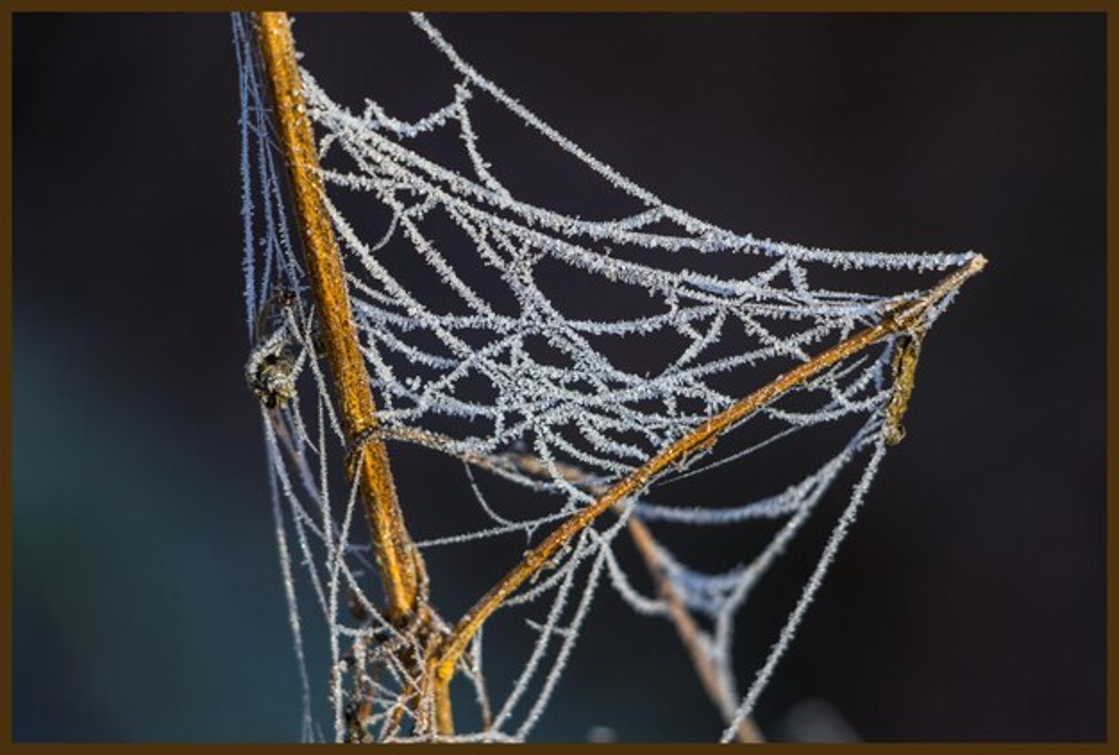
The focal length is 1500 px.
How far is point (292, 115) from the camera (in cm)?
14.5
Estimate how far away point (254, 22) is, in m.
0.143
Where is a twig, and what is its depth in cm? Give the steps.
Location: (336, 319)
Edge pixels: (267, 13), (406, 614)
Apparent span = sqrt((406 - 267)**2 + (614 - 13)**2) = 617 px
True span ~ 6.2 cm
Depth = focal length * true span / apparent span = 1500 * 6.2 / 617 = 15.1 cm
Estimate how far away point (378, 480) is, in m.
0.157
